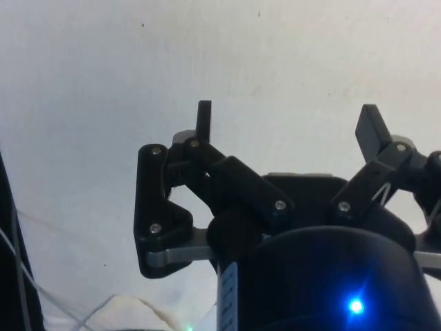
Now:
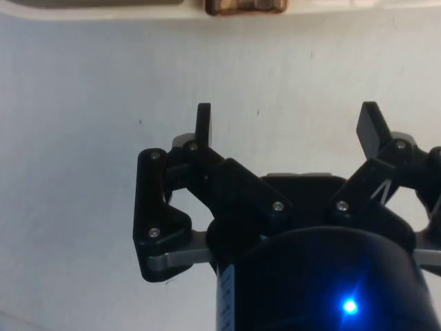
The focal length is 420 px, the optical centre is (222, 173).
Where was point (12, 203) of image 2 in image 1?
[25, 110]
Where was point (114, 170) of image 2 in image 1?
[120, 77]
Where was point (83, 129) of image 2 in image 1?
[87, 34]
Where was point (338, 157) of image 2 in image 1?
[339, 62]
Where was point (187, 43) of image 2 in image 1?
out of view
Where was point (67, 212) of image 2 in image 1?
[78, 120]
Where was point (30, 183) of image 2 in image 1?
[40, 90]
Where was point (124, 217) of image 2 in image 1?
[132, 125]
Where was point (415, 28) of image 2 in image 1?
out of view
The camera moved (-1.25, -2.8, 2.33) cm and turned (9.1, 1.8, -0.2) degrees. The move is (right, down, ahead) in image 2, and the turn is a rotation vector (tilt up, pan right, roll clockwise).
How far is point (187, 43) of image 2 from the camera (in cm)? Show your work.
Match in image 1: out of view, so can't triangulate
Depth ≈ 38.3 cm
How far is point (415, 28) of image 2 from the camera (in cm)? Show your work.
Match in image 1: out of view, so can't triangulate
Depth ≈ 37.6 cm
